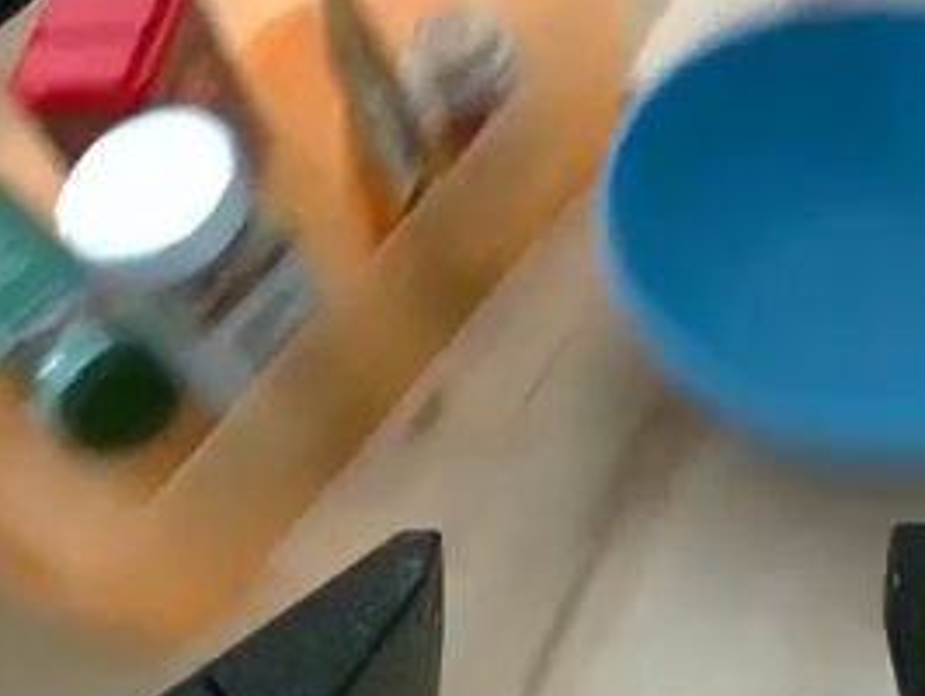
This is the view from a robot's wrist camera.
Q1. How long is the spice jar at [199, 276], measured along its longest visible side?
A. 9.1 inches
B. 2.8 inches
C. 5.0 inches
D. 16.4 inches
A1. B.

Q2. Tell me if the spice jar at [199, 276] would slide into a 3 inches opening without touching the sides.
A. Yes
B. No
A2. A.

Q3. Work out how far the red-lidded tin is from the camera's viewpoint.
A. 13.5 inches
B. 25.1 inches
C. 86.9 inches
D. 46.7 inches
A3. A.

